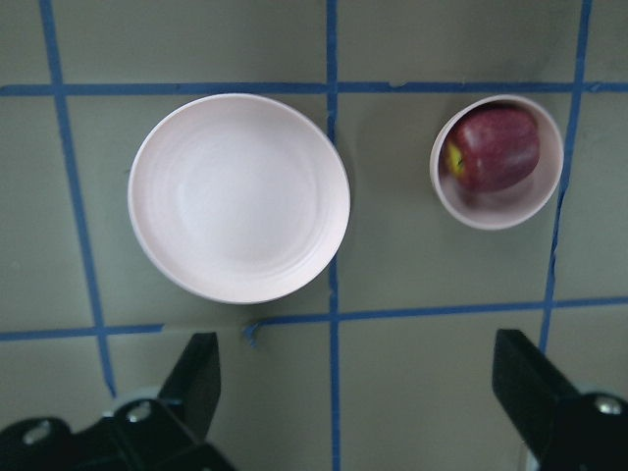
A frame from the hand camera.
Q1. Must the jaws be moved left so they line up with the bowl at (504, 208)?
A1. no

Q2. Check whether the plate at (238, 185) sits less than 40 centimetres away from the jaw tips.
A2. yes

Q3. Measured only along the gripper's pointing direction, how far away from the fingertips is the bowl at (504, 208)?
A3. Still 293 millimetres.

